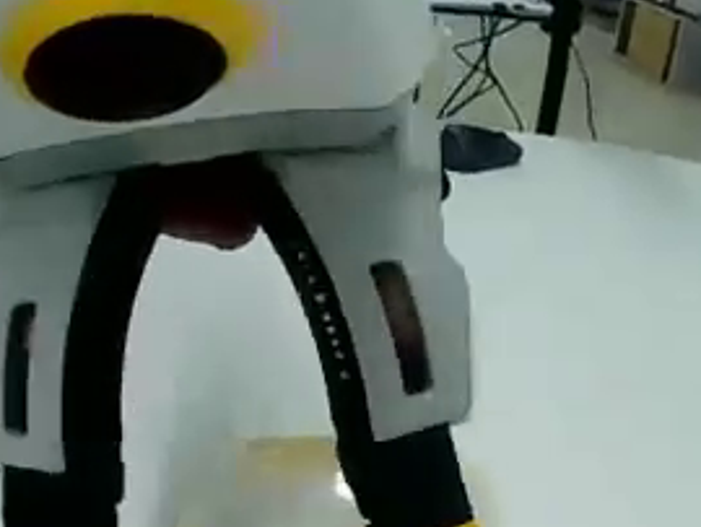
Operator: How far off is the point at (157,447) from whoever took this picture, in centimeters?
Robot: 26.6 cm
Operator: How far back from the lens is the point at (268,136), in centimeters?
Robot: 9.4 cm
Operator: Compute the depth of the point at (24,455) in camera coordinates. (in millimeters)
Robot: 94 mm
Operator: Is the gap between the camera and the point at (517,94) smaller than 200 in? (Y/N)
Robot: Y
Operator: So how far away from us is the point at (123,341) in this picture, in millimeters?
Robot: 114 mm
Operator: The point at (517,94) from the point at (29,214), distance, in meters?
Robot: 2.832 m
